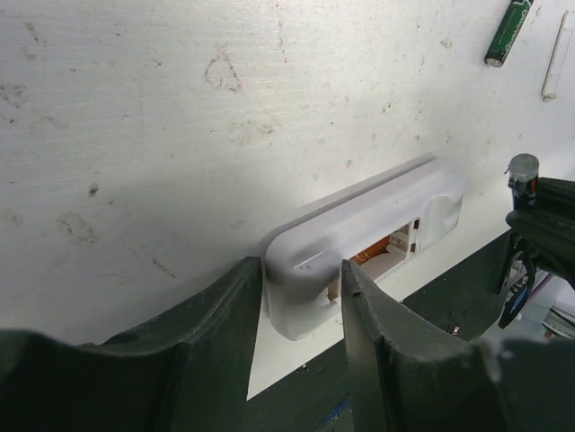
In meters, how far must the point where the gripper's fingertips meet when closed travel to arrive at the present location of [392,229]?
0.050

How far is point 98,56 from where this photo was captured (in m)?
0.095

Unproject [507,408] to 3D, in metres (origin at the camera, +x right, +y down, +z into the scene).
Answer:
(0.017, 0.015, 0.028)

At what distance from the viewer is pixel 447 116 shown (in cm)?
20.7

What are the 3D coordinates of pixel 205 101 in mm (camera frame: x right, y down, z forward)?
(-24, -34, 116)

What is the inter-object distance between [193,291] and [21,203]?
6.0cm

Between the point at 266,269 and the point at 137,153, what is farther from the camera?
the point at 266,269

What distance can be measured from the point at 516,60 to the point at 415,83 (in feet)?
0.356

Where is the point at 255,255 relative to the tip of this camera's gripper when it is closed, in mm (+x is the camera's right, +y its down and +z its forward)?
(-17, -4, 3)

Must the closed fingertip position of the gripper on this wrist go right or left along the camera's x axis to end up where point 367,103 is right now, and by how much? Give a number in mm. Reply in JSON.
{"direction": "right", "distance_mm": 28}

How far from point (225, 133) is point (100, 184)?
4.0cm

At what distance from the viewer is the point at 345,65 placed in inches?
5.74

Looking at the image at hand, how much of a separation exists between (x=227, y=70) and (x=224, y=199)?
0.041m

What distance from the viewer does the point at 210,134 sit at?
0.121 metres

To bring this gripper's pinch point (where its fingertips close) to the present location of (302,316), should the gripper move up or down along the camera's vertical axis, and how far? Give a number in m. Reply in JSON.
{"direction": "down", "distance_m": 0.021}

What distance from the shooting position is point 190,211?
127 millimetres

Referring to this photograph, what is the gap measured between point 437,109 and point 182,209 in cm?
14.2

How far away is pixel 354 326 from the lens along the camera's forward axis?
0.320 feet

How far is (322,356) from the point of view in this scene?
0.213 metres

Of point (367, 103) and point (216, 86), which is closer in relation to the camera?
point (216, 86)

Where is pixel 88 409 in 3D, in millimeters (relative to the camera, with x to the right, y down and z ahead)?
(-22, 22, 45)

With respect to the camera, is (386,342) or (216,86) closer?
(386,342)

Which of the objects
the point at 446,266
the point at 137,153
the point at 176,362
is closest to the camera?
the point at 176,362

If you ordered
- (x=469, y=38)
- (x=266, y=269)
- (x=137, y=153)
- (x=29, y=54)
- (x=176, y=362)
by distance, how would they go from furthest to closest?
(x=469, y=38) > (x=266, y=269) > (x=137, y=153) > (x=29, y=54) > (x=176, y=362)

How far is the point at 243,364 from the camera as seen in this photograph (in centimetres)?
11.5

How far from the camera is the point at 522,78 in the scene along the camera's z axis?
251mm

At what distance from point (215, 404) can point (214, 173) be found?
0.070m
